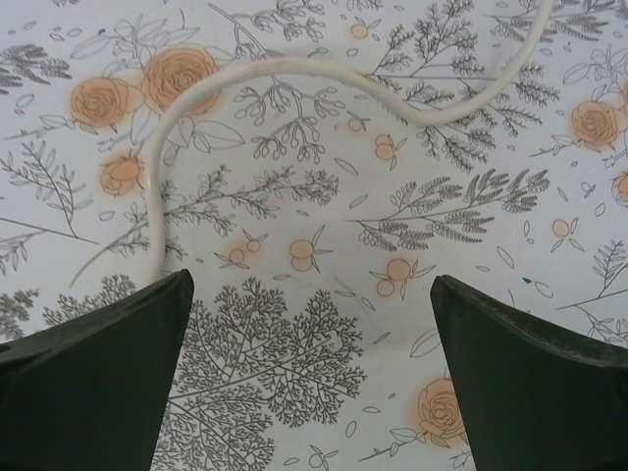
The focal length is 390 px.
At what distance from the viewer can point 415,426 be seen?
0.573ft

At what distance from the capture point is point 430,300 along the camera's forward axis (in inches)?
7.31

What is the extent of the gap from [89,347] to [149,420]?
0.140 feet

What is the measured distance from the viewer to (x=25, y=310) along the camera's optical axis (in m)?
0.17

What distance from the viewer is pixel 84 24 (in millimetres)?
195

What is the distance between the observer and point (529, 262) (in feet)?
0.64

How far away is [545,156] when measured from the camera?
0.21 meters

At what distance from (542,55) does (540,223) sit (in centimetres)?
9.9

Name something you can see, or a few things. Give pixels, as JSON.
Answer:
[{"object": "white cable", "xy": [295, 69]}]

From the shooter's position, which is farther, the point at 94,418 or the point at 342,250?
the point at 342,250

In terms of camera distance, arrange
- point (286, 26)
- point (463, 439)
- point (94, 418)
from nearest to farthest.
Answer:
point (94, 418) → point (463, 439) → point (286, 26)

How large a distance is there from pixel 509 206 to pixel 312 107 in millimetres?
114

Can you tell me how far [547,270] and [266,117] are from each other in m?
0.16

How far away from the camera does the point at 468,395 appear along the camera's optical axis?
0.12m

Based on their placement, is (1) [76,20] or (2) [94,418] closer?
(2) [94,418]

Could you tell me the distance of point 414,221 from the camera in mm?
192

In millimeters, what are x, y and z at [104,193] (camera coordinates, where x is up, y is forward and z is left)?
(19, 181, 100)

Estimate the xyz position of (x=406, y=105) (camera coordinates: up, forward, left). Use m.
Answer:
(0.067, 0.199, -0.047)
